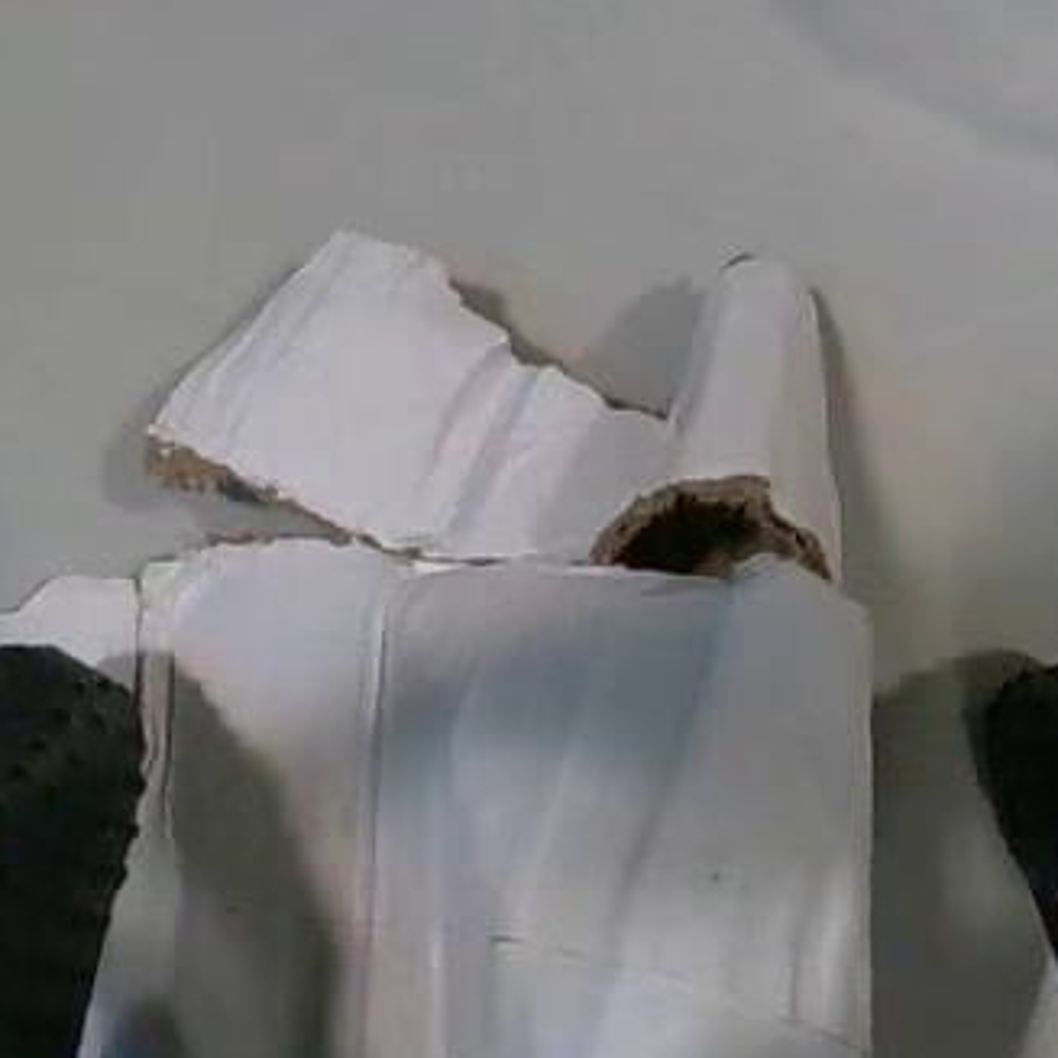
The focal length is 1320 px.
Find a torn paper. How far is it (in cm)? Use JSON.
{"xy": [367, 402], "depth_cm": 10.4}
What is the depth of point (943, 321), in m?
0.109
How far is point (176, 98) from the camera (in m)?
0.119
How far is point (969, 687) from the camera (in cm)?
10.4
